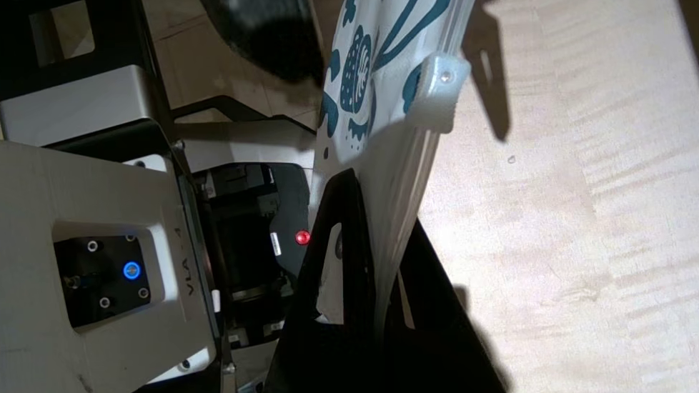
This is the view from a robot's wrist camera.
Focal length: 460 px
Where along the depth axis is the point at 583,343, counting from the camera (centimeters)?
28.1 centimeters
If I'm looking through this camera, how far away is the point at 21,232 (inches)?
8.0 inches
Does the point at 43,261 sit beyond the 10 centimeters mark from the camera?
yes
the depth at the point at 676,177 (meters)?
0.283 meters
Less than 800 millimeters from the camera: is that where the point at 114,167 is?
yes
